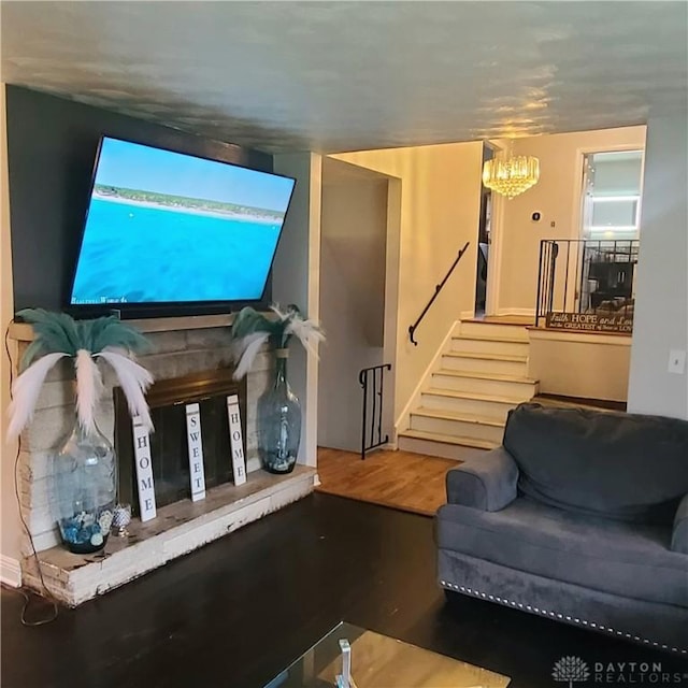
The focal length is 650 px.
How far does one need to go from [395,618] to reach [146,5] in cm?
248

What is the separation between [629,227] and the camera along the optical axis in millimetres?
8320

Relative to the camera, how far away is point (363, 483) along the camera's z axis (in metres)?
4.73

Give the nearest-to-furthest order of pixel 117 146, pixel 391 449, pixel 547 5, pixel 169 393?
pixel 547 5 < pixel 117 146 < pixel 169 393 < pixel 391 449

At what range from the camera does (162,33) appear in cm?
214

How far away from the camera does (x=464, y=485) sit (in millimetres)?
2973

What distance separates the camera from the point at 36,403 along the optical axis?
9.48 ft

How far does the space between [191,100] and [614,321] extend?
3944 mm

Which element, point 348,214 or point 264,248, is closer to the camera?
point 264,248

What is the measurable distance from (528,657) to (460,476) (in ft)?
2.56

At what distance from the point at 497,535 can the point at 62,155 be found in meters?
2.64

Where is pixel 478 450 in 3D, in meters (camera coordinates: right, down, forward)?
(1.11, 0.88, 5.36)

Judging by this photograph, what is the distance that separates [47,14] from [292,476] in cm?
299

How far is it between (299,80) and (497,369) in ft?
13.3

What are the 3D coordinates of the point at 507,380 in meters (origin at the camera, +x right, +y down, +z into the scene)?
(1.46, 0.32, 5.82)

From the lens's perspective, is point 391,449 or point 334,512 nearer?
point 334,512

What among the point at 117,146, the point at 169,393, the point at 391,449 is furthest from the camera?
the point at 391,449

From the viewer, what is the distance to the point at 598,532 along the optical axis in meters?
2.72

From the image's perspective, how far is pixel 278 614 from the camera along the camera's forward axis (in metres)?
2.83

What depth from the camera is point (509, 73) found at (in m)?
2.54

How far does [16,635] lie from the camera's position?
262 cm

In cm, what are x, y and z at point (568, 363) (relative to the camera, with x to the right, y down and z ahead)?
(191, 17, 557)

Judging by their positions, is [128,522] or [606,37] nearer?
[606,37]
